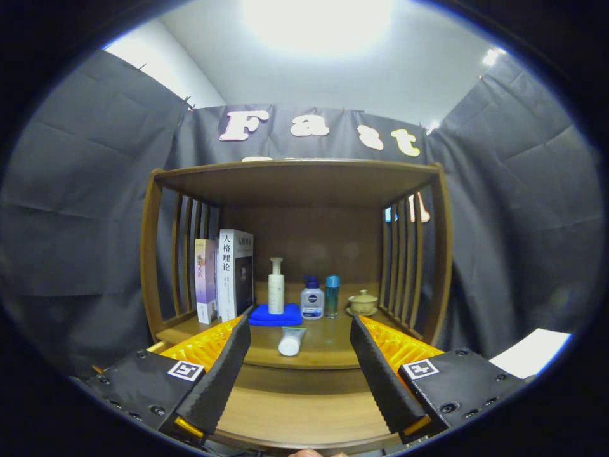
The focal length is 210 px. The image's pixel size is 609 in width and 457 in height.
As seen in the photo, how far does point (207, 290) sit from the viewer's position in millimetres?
443

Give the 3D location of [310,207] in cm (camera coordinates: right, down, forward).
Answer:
(2.0, -8.0, 67.5)

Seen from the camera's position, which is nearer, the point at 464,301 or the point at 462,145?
the point at 464,301

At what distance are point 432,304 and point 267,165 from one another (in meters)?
0.394

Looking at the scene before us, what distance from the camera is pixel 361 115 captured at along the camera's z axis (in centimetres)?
133.7

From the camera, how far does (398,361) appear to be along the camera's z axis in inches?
2.93

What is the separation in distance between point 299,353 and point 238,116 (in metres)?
1.591

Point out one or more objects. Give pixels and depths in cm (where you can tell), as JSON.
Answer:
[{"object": "lighter wooden drawer", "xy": [298, 412]}, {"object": "top shelf", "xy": [298, 172], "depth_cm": 36.3}, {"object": "white pump bottle", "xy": [276, 293], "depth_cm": 53.6}, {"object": "white tube", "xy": [290, 343], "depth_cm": 31.8}, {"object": "small blue-capped bottle", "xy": [312, 299], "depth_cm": 52.1}, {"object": "lidded cup", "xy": [363, 301], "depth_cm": 51.7}]

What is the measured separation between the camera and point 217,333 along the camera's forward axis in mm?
108

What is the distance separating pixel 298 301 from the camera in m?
0.633

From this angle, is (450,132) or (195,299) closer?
(195,299)

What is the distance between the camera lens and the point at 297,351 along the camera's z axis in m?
0.312

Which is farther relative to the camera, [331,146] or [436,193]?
[331,146]

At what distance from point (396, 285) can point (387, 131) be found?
52.96 inches

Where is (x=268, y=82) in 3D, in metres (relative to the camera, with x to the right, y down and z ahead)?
(-0.453, -2.160, 2.000)

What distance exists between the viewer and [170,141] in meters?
1.039

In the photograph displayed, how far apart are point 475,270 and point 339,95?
2.524m

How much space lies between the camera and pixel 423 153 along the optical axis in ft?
4.217
